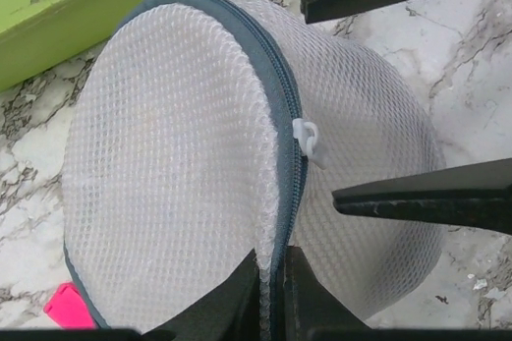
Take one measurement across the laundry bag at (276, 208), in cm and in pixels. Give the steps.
Real size ≈ 18.8 cm
Endpoints: (76, 106), (420, 282)
Size in pixels = sqrt((420 - 76)^2 + (282 - 106)^2) = 386 px
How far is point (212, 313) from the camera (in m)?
0.086
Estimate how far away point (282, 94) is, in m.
0.121
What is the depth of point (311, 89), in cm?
15.9
